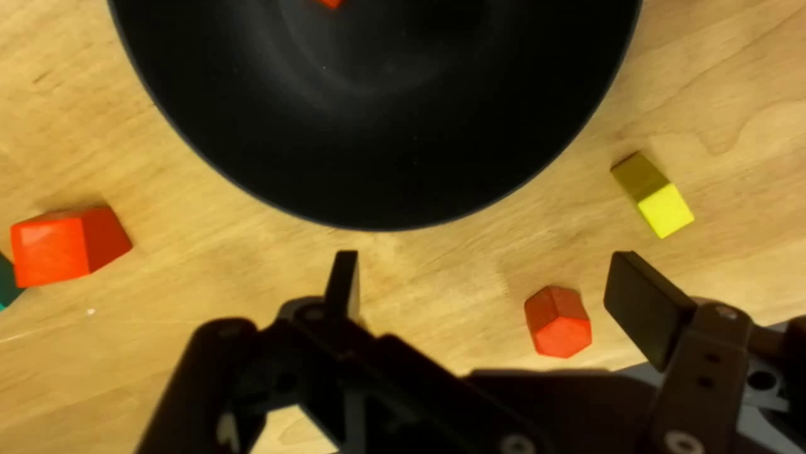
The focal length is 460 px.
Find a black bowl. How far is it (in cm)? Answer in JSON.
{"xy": [379, 111], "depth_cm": 22.4}
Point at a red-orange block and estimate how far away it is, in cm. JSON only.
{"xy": [65, 241], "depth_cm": 24.1}
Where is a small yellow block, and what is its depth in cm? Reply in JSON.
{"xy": [656, 196], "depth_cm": 22.2}
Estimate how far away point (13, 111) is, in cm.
23.2
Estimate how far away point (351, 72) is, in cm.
21.9
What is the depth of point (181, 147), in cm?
24.4
